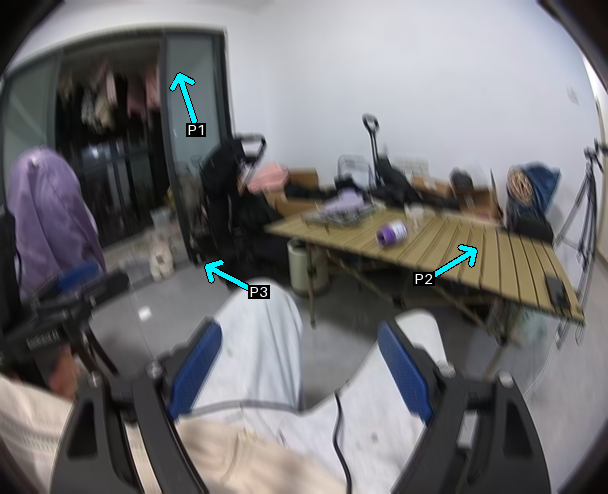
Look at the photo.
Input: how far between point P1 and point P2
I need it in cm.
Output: Roughly 252.3 centimeters in a straight line.
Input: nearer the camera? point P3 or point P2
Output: The nearer one is point P2.
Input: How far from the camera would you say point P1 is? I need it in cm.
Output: Maybe 146.4 centimeters.
